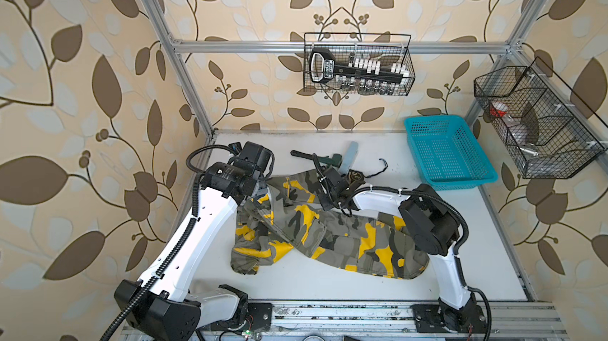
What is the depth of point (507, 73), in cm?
94.3
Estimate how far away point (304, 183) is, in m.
1.052
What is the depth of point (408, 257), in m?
0.813
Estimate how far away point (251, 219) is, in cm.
87.5
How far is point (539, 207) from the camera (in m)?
0.847
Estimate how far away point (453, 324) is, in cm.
65.9
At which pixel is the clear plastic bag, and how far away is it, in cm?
(522, 136), 81.4 cm
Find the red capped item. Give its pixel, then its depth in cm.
(499, 109), 82.1 cm
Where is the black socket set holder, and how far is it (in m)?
(324, 65), 0.859 m
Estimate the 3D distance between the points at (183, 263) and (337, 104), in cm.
89.0
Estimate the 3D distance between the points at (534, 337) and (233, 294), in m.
0.861
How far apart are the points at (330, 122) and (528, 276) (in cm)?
93.0
